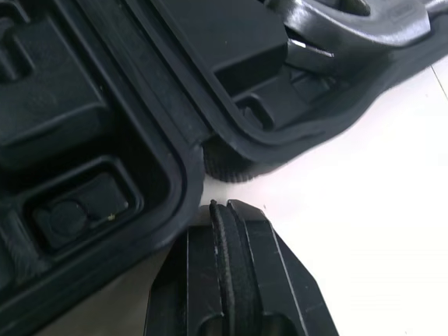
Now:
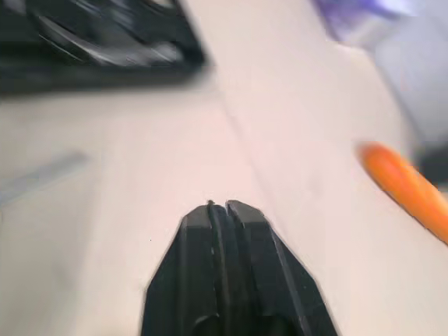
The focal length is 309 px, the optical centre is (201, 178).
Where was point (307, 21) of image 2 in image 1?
out of view
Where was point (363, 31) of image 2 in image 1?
out of view
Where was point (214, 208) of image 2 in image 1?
on the gripper
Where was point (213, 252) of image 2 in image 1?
on the gripper
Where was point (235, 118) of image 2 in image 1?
out of view
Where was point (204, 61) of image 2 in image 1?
out of view
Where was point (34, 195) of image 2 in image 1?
out of view
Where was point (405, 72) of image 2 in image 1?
out of view
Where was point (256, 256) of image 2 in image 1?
on the gripper
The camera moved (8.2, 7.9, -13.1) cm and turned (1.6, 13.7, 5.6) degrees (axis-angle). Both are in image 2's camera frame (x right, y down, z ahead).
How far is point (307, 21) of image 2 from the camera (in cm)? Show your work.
In image 1: out of view, so can't triangulate
Depth by eye ≈ 49.8 cm
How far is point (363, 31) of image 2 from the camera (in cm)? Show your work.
In image 1: out of view, so can't triangulate
Depth by eye ≈ 52.3 cm
